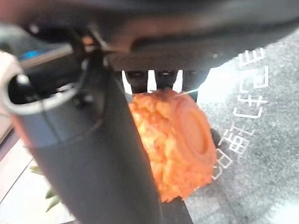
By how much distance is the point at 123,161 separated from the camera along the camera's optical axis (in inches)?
2.34

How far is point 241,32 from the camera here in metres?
0.050

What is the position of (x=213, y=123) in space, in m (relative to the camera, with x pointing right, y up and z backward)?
(0.059, -0.011, -0.178)

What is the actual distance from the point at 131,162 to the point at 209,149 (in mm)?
87

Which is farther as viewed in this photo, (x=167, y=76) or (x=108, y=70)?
(x=167, y=76)

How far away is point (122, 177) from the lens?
60 mm

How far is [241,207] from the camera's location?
5.62 inches

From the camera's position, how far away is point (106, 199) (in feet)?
0.196

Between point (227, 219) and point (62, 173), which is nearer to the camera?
point (62, 173)

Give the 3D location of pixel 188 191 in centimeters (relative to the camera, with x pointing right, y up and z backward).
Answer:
(2.3, -4.7, -11.2)

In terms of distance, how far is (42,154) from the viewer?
4.9cm

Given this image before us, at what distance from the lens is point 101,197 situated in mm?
58

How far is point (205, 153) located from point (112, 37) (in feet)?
0.331

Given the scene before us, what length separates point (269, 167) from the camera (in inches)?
5.44

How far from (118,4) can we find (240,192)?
6.04 inches

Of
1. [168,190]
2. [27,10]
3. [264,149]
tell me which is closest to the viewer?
[27,10]

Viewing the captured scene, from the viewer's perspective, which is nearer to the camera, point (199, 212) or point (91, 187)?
point (91, 187)

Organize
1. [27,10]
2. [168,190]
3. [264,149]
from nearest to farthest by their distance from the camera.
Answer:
[27,10] < [168,190] < [264,149]

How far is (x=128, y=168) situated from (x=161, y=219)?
0.133ft

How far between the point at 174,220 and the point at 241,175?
0.076 metres

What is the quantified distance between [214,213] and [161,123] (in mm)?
97

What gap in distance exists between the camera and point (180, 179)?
10.8 centimetres

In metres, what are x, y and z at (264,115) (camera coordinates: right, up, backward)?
(0.088, -0.003, -0.151)
